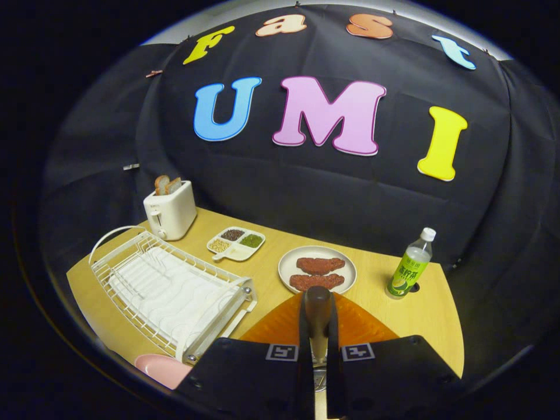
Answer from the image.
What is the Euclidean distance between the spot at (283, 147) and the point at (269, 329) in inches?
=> 23.8
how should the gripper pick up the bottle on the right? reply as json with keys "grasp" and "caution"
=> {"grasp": "close around the middle of the body from the side", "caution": "keep it upright and don't squeeze too hard"}
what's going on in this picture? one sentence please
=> a gripper is reaching over a wooden table set with a toaster, a dish rack, a divided dish, a plate of food and a bottle, with big colorful letters on a black cloth behind it.
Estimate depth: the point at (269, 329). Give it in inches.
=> 3.3
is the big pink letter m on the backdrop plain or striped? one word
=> plain
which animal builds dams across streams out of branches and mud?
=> beavers build dams out of branches and mud.
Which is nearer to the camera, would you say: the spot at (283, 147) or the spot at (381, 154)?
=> spot at (381, 154)
